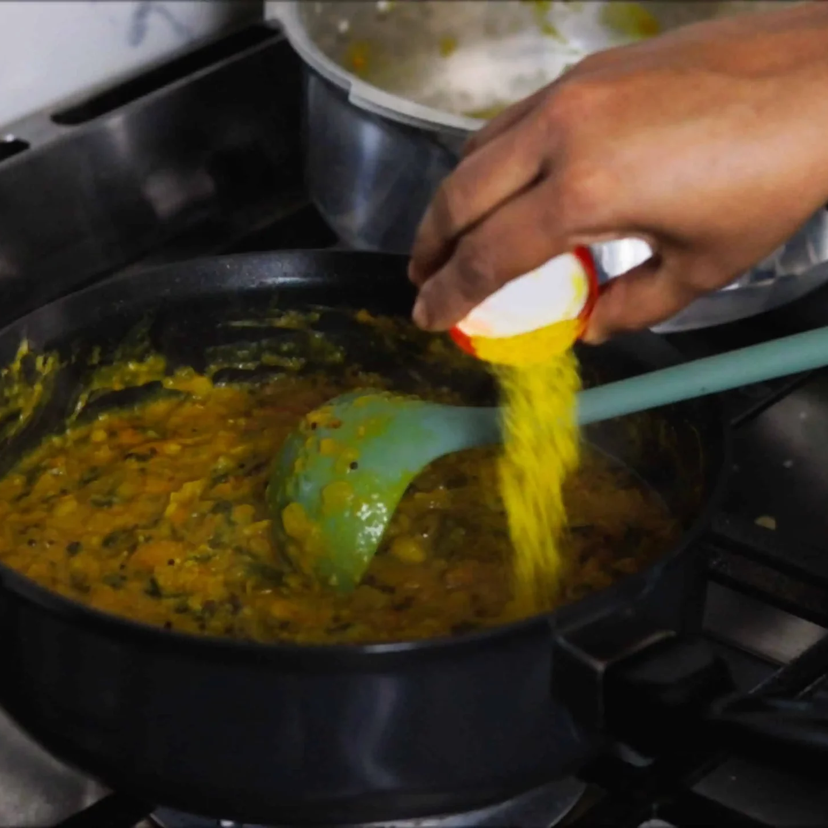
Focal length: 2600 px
Is pixel 28,447 farther from the camera than the black frying pan located at 391,694, or is it the other way around? pixel 28,447
How far away from the viewer does the yellow lentil curry sit in inches? Digits only. 37.5
checking depth order, the pan rim located at 245,644 or the spice container nearer the camera? pan rim
Distance from the spice container located at 533,313 to the yellow lentil curry located at 218,531 in inches? Digits only. 5.9
Please determine how far apart the pan rim located at 245,644 and the black frying pan located at 391,694 are. Give it in inches. Digits only. 1.9
What's the camera depth reading for pixel 141,168 in inches? Digits only. 44.7
